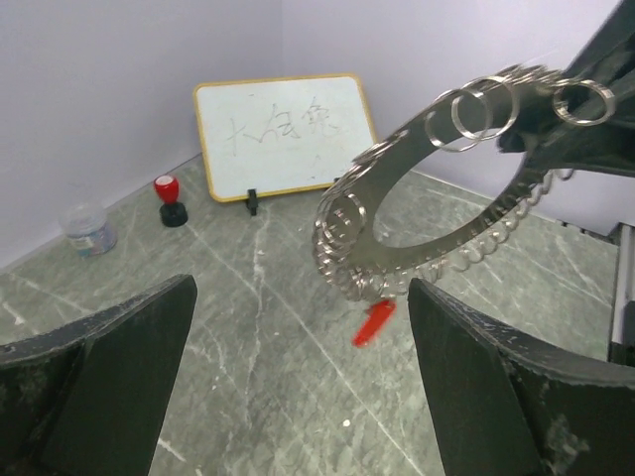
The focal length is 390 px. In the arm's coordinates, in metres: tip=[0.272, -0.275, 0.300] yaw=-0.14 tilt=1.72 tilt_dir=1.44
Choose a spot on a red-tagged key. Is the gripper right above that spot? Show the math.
Red-tagged key: at (380, 311)
Spot straight below the gripper: below the image
Error right in the image ≈ 0.045 m
Error up in the image ≈ 0.074 m
Image right, in the arm's axes = (cos(yaw), sin(yaw)) = (cos(-0.14), sin(-0.14)) = (0.990, -0.140)
Image up, in the arm's axes = (-sin(yaw), cos(yaw)) = (0.140, 0.990)
Move = error right * image right + error up * image up = 0.045 * (0.990, -0.140) + 0.074 * (0.140, 0.990) = (0.055, 0.067) m
New position = tip + move = (0.272, -0.275) + (0.055, 0.067) = (0.327, -0.208) m
Distance to move = sqrt(0.055^2 + 0.067^2) = 0.087 m
Lined up (within 0.02 m)? 0.087 >= 0.02, so no
